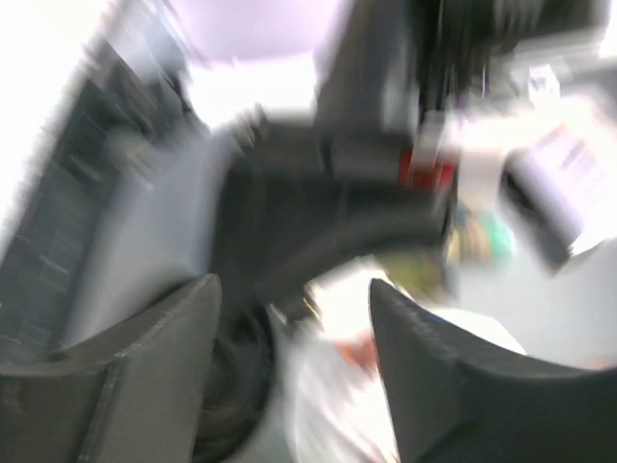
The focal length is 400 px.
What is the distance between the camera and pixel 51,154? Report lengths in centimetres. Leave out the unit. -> 45.0
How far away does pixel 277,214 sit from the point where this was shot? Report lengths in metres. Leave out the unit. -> 0.178
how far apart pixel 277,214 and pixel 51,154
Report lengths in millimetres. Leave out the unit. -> 403
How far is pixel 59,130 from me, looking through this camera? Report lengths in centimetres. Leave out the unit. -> 46.2
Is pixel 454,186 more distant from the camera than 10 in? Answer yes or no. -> no
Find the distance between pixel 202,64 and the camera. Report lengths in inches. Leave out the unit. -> 31.1
